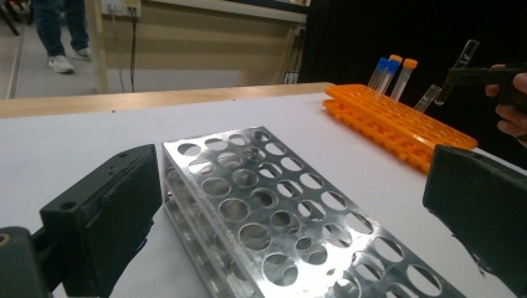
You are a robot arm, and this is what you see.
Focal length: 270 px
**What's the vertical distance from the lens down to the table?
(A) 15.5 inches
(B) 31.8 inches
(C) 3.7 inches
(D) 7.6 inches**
D

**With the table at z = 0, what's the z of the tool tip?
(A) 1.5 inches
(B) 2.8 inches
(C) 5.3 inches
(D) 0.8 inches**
C

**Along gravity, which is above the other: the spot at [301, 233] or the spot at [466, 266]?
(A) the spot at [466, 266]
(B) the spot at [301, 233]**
B

